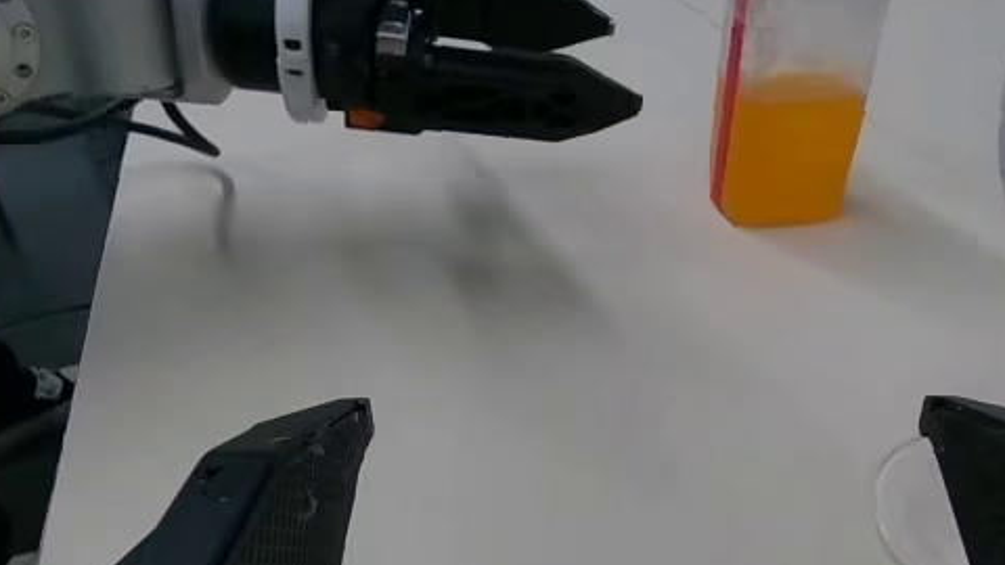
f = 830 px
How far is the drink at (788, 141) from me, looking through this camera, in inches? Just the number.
13.6
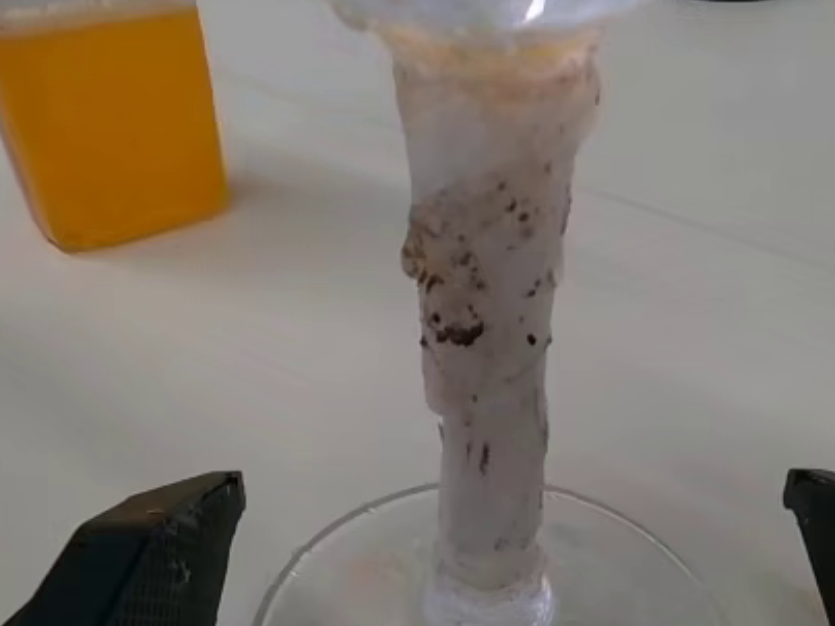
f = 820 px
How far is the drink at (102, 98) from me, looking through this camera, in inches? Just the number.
9.0
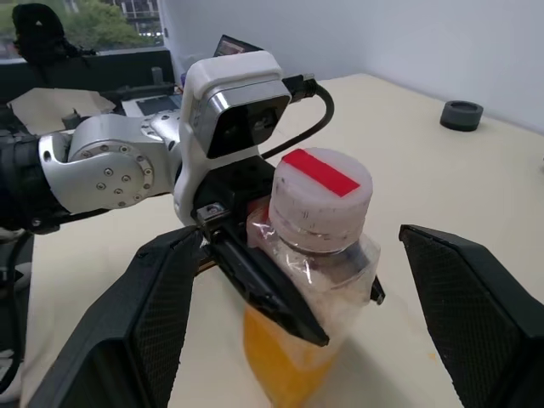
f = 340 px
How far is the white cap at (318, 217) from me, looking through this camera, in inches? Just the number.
4.9
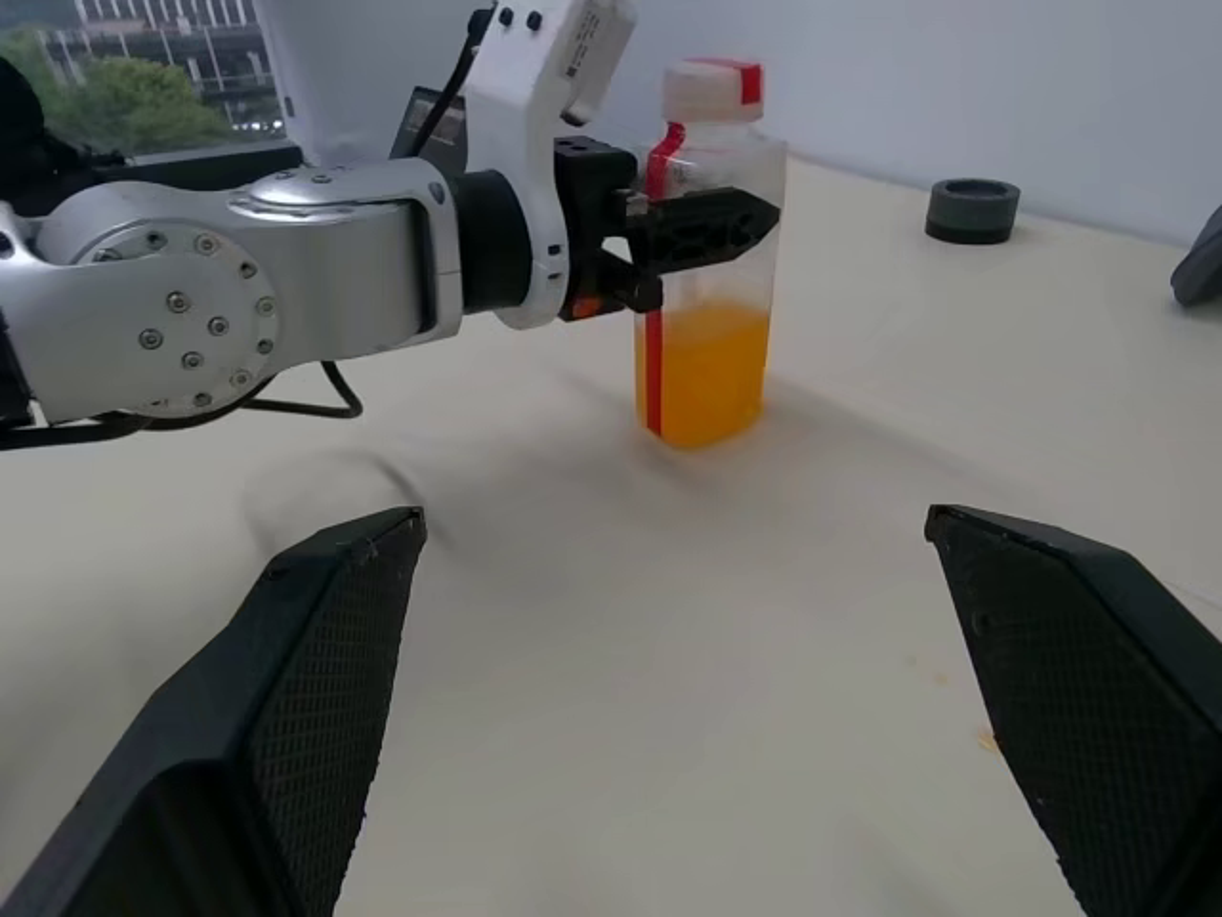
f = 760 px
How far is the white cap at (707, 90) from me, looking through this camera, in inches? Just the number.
11.4
